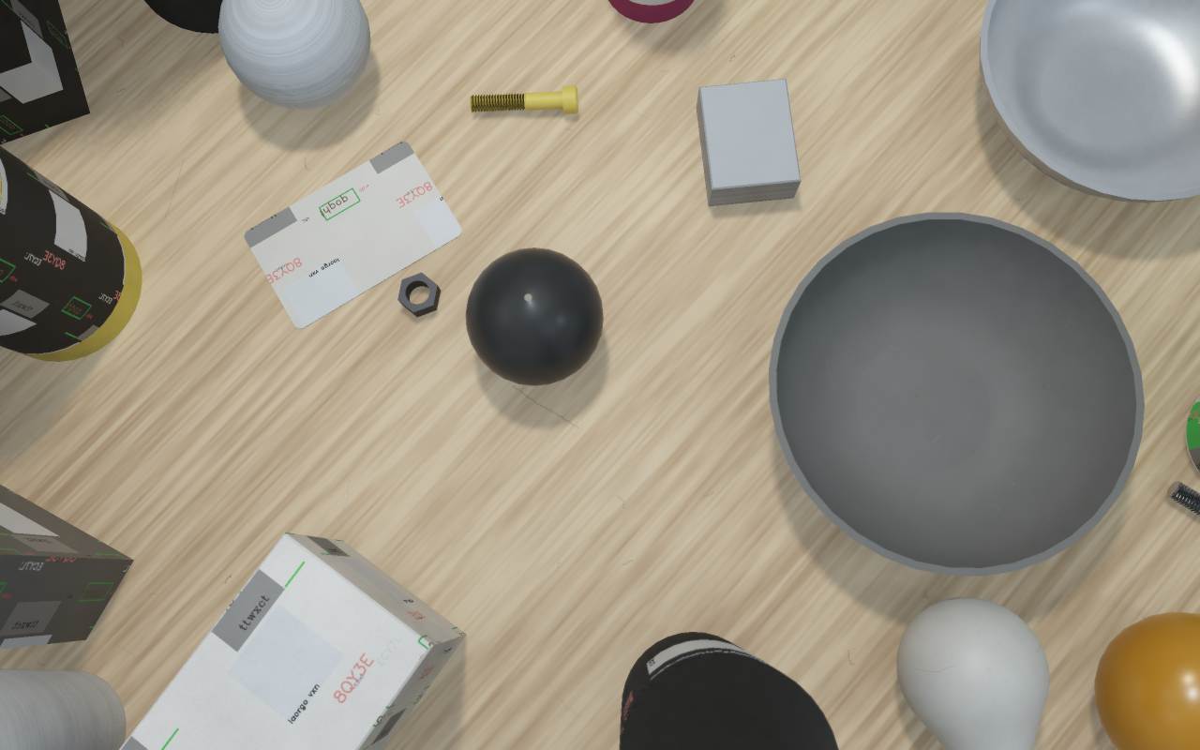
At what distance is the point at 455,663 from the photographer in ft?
1.325

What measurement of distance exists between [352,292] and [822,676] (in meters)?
0.260

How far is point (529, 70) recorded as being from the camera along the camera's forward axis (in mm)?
458

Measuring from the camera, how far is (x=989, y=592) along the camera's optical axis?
40.4cm

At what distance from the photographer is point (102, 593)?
404 millimetres

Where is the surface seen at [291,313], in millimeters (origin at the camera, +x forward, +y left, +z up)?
(436, 138, 27)

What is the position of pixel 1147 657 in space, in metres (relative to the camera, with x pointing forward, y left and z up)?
(0.354, -0.198, -0.102)

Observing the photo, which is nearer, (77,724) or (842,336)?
(77,724)

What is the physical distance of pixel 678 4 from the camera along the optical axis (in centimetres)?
45.2

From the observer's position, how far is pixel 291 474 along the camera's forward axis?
422 millimetres

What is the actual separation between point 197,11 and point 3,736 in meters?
0.313

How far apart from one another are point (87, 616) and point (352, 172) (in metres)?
0.220

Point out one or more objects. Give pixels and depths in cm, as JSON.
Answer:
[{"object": "card", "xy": [352, 234], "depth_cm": 44.3}, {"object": "block", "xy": [747, 142], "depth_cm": 42.6}]

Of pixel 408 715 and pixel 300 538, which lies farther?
pixel 408 715

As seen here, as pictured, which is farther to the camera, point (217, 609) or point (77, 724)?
point (217, 609)

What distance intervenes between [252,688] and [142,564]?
0.377 feet

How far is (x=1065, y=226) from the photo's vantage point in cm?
43.5

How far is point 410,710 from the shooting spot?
0.392 metres
